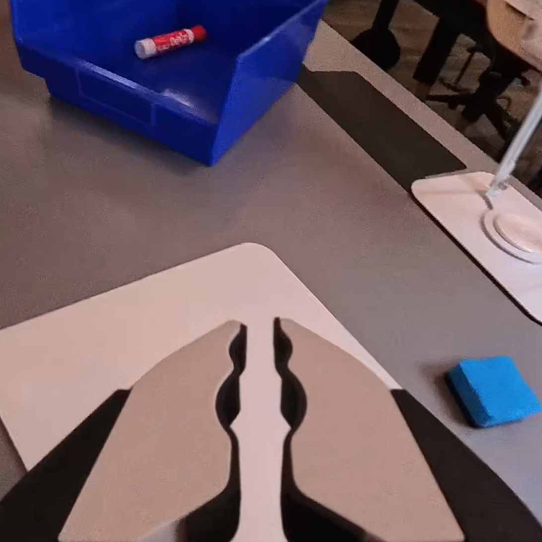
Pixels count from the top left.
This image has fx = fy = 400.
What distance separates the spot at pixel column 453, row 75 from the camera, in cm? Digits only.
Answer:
331.3
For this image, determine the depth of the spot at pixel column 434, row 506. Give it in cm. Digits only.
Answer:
6.2
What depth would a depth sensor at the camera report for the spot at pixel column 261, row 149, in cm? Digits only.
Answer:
47.4
